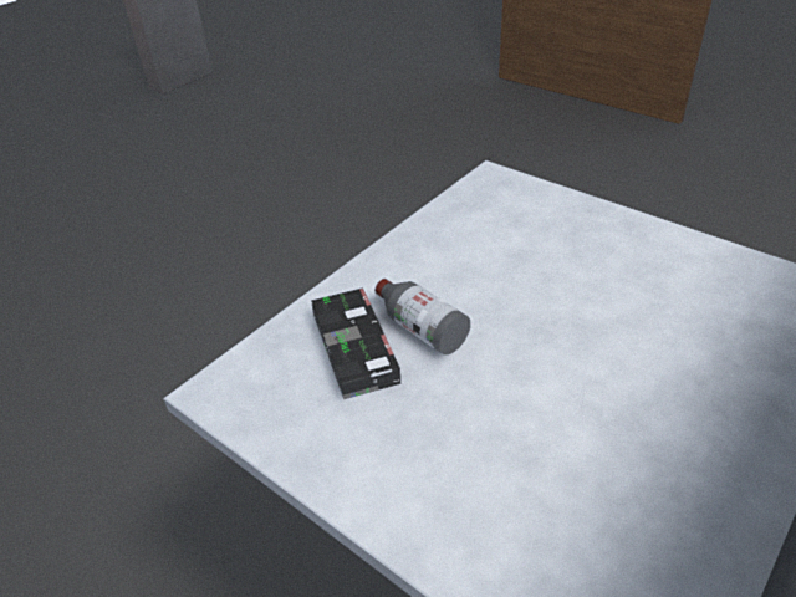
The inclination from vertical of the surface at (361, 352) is 90 deg.
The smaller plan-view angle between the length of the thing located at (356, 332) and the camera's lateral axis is 72 deg.
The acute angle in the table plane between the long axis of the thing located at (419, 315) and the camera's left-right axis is 47 deg.
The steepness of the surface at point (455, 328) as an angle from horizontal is 89 deg.
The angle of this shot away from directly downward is 50 deg.
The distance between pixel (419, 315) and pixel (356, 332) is 10cm.
